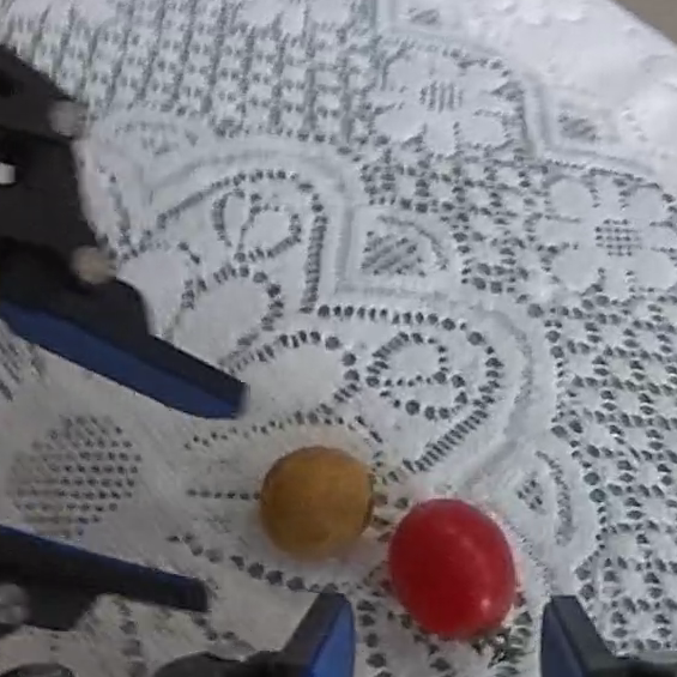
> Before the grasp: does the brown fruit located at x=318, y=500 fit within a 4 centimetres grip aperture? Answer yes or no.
Yes
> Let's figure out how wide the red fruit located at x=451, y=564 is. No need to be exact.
3 centimetres
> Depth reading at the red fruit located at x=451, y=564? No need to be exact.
19 centimetres
